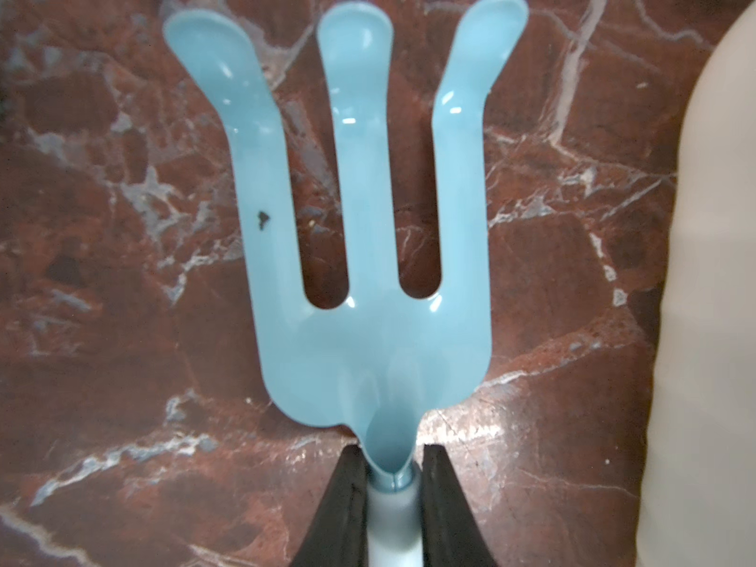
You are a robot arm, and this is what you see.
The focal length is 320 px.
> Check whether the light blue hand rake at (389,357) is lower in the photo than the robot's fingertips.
No.
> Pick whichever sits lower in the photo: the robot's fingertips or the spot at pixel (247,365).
The robot's fingertips are lower in the photo.
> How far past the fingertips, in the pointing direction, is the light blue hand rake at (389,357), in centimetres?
Close to 1 centimeter.
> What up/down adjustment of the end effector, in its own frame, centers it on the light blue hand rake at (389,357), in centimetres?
Move 3 centimeters up.
